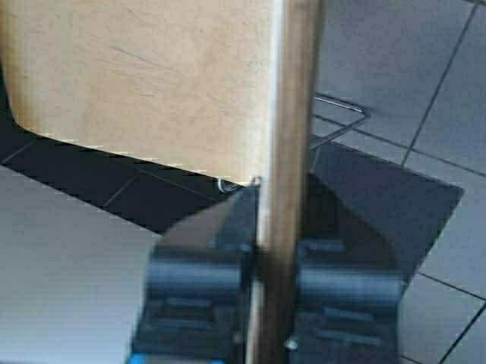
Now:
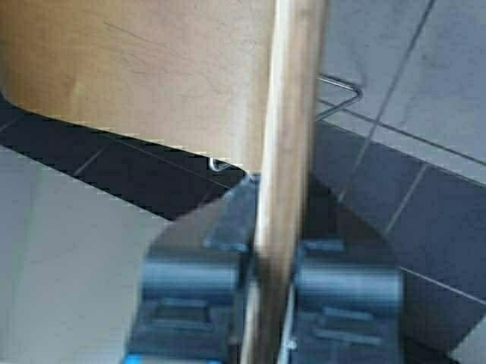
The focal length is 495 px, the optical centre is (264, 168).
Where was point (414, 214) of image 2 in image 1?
[339, 182]
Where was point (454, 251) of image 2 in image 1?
[383, 218]
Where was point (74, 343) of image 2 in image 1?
out of view
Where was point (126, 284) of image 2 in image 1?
[42, 244]
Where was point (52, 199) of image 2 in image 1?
out of view
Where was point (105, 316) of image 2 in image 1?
[15, 271]
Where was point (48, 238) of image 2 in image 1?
out of view
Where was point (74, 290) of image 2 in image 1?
out of view
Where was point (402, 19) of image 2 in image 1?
out of view
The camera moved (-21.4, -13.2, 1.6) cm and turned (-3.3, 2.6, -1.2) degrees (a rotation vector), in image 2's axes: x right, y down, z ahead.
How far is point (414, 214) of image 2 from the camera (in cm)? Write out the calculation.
Match in image 1: (339, 182)
Lens distortion: small
Without the rotation = (339, 182) rotated by (3.3, -2.6, 1.2) degrees = (316, 155)
Parallax in x = 316 - 414 = -98 px
Pixels from centre = 316 - 264 = 52 px
Depth = (focal length * move right - pixels from centre * move ahead) / parallax = (495 * (-21.4) - 52 * 1.6) / (-98) = (-10593 - 83.2) / (-98) = -10676.2 / (-98) = 108.9 cm
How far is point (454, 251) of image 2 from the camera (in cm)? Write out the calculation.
Match in image 1: (383, 218)
Lens distortion: small
Without the rotation = (383, 218) rotated by (3.3, -2.6, 1.2) degrees = (358, 191)
Parallax in x = 358 - 454 = -96 px
Pixels from centre = 358 - 264 = 94 px
Depth = (focal length * move right - pixels from centre * move ahead) / parallax = (495 * (-21.4) - 94 * 1.6) / (-96) = (-10593 - 150.4) / (-96) = -10743.4 / (-96) = 111.9 cm
